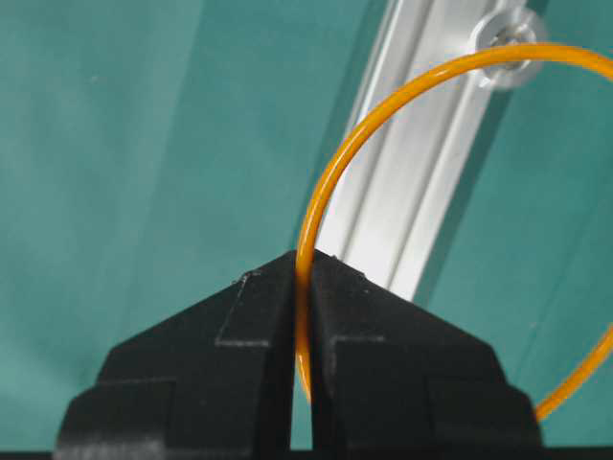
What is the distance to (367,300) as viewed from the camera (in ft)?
0.350

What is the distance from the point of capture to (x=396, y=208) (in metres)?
0.321

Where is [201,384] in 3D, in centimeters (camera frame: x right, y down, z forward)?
(-1.2, 1.8, 7.5)

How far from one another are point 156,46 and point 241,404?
0.275 m

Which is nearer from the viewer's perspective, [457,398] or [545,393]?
[457,398]

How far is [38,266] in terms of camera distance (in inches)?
13.59

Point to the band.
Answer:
(330, 183)

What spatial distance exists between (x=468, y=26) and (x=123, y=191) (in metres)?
0.195

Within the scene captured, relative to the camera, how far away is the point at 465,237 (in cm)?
35.8

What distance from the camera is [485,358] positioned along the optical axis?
0.082 metres

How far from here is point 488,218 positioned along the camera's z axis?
1.165 ft

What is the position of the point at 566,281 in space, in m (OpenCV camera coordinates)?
(0.158, 0.025, 0.372)

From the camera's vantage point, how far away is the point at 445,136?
312mm

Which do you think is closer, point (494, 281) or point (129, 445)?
point (129, 445)

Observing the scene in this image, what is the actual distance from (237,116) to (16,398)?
0.214 meters

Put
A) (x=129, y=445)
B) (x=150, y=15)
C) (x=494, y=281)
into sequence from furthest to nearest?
1. (x=494, y=281)
2. (x=150, y=15)
3. (x=129, y=445)

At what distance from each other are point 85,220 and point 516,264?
247 millimetres

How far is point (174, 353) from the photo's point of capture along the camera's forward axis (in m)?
0.083
